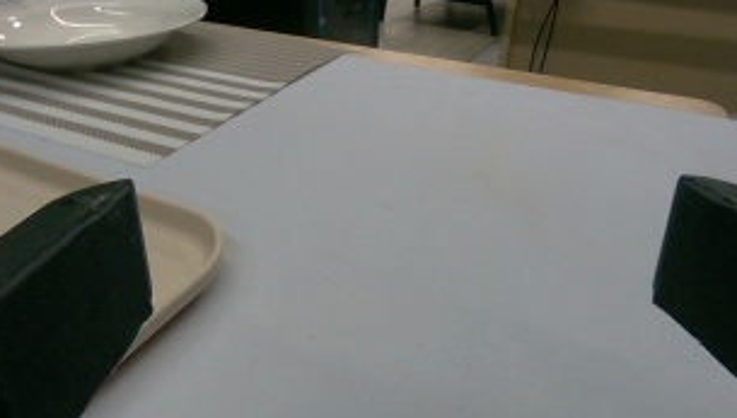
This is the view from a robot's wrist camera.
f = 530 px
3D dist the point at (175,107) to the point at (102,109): 5cm
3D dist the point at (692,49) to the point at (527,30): 41cm
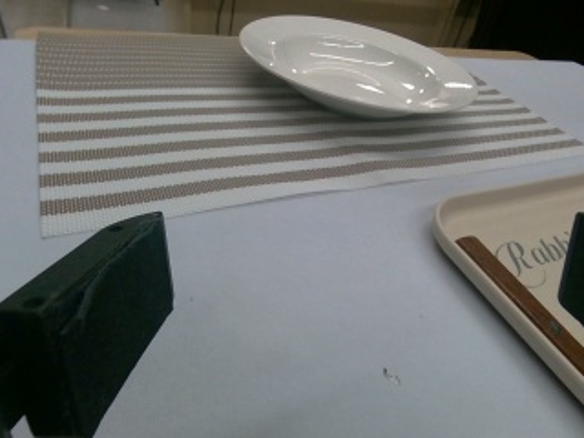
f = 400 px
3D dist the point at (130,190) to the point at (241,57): 23cm
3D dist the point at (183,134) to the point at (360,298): 16cm
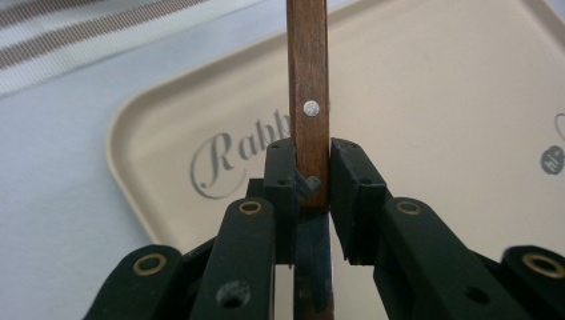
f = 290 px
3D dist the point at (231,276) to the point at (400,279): 4cm
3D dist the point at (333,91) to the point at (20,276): 19cm
